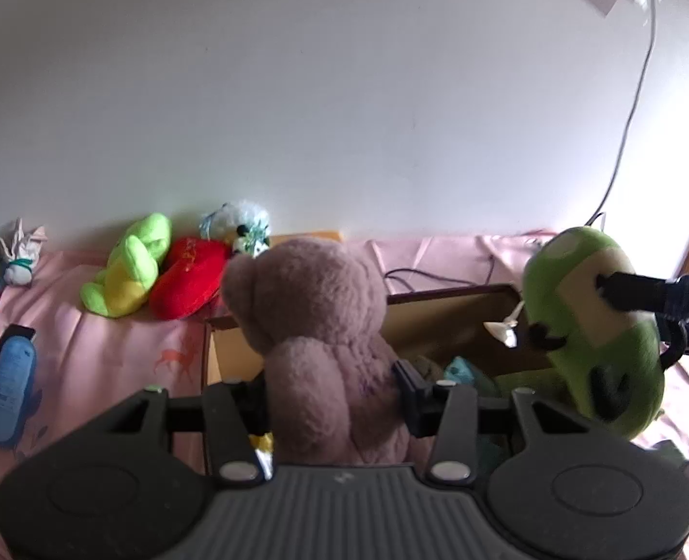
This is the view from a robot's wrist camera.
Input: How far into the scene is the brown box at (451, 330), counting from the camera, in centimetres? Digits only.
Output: 38.6
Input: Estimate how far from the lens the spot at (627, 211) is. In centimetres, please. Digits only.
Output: 79.6
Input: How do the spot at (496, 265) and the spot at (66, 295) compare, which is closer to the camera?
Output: spot at (66, 295)
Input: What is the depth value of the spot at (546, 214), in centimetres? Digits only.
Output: 73.0
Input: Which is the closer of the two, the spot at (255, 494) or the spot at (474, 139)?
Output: spot at (255, 494)
